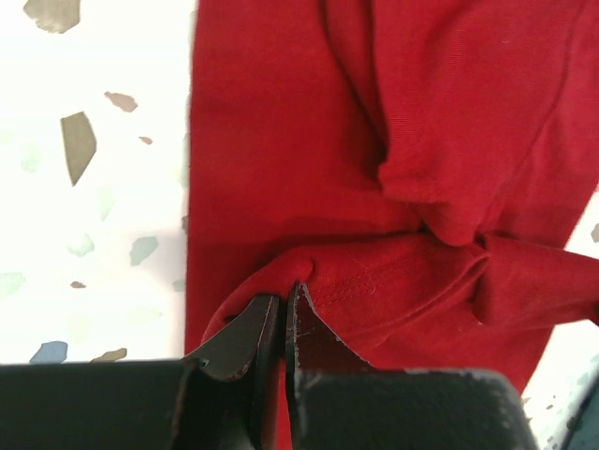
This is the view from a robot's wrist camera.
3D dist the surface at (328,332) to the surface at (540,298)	16 cm
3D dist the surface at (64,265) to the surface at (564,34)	26 cm
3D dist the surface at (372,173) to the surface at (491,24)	8 cm
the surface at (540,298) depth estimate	19 cm
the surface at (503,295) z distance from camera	19 cm
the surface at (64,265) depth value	15 cm
